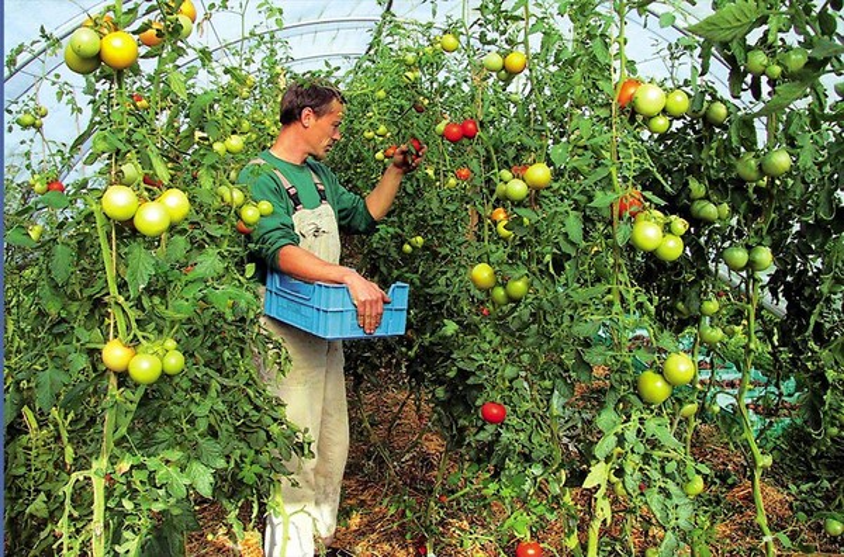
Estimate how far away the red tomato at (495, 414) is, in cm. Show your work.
Opposite edges: (480, 412), (506, 412)
Physical size ≈ 6.8 cm
Apparent size = 506 - 480 = 26 px
Focal length ≈ 840 px
Depth = focal length * physical size / apparent size = 840 * 6.8 / 26 = 219.7 cm
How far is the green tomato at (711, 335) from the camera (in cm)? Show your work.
Opposite edges: (699, 335), (724, 335)
Physical size ≈ 6.0 cm
Apparent size = 724 - 699 = 25 px
Depth = focal length * physical size / apparent size = 840 * 6.0 / 25 = 201.6 cm
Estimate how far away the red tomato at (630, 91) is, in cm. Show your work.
Opposite edges: (636, 78), (620, 107)
Physical size ≈ 7.2 cm
Apparent size = sqrt((636 - 620)^2 + (107 - 78)^2) = 33 px
Depth = focal length * physical size / apparent size = 840 * 7.2 / 33 = 183.3 cm
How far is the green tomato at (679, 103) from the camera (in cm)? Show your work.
Opposite edges: (677, 89), (677, 118)
Physical size ≈ 6.2 cm
Apparent size = 118 - 89 = 29 px
Depth = focal length * physical size / apparent size = 840 * 6.2 / 29 = 179.6 cm
